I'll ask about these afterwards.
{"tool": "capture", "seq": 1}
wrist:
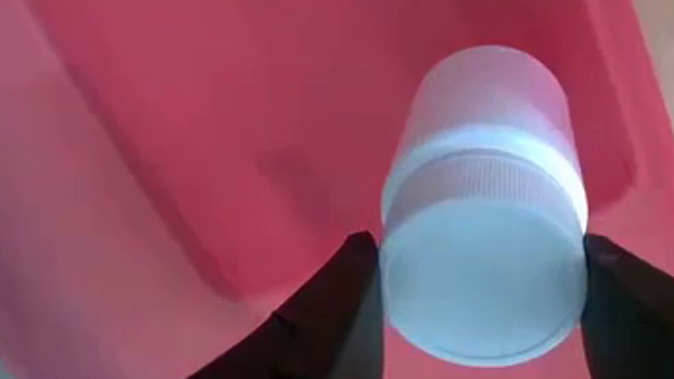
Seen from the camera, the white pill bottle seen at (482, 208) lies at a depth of 9.3 centimeters.
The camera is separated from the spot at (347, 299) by 8.0 centimeters.
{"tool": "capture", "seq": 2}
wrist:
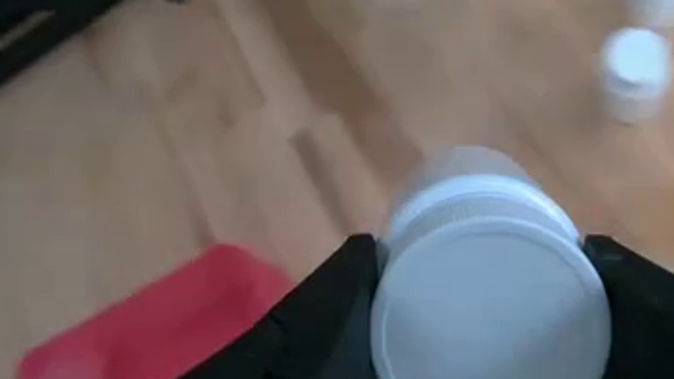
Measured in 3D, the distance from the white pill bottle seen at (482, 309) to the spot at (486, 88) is 38.4 centimeters.
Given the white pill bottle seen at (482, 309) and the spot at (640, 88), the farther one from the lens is the spot at (640, 88).
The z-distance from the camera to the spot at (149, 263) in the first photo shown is 23.1 centimeters.
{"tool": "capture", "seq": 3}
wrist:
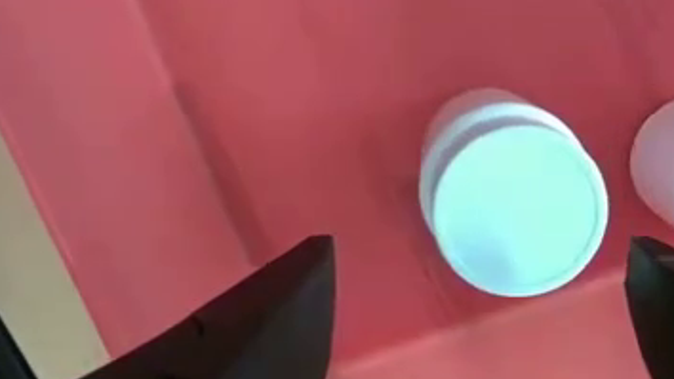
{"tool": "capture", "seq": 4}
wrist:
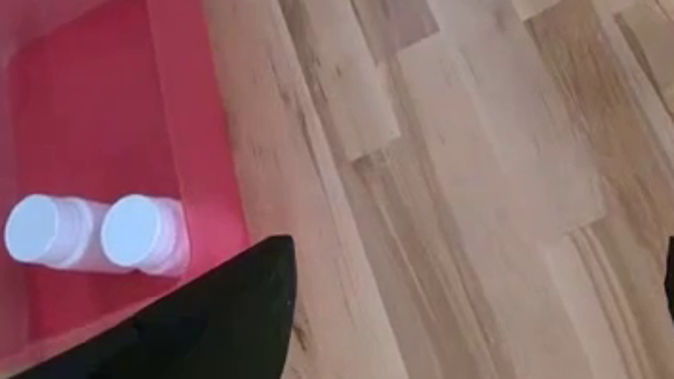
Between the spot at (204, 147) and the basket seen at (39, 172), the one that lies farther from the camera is the basket seen at (39, 172).
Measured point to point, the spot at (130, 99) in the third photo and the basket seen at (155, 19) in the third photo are 2.6 centimeters apart.
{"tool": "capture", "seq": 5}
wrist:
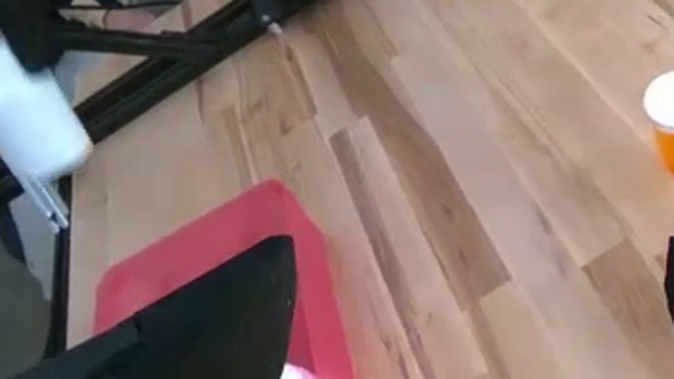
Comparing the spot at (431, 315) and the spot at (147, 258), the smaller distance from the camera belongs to the spot at (431, 315).
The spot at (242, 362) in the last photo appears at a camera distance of 8.6 centimeters.
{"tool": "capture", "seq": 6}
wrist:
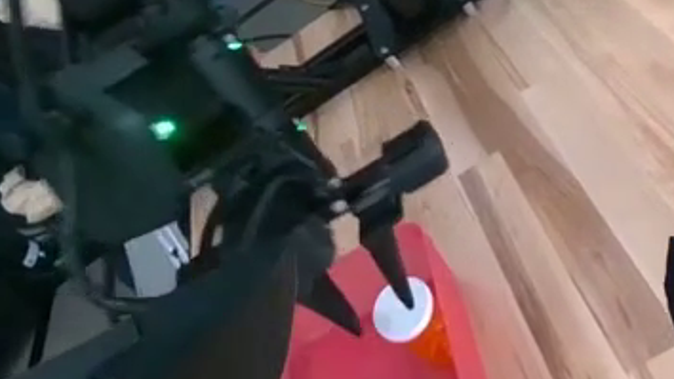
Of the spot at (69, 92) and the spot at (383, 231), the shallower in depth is the spot at (69, 92).
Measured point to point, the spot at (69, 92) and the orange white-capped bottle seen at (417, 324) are 25.4 centimeters apart.
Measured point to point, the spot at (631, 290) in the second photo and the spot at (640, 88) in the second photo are 31.2 centimeters apart.
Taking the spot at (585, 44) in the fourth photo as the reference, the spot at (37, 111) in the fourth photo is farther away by 16.4 centimeters.
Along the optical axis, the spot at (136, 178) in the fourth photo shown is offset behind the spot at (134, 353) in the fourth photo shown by 35.5 centimeters.
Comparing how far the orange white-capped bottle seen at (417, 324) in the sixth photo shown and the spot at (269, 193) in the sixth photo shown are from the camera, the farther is the orange white-capped bottle seen at (417, 324) in the sixth photo shown.
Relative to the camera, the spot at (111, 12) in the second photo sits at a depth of 61.1 centimeters.
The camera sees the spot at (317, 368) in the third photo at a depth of 9.5 centimeters.
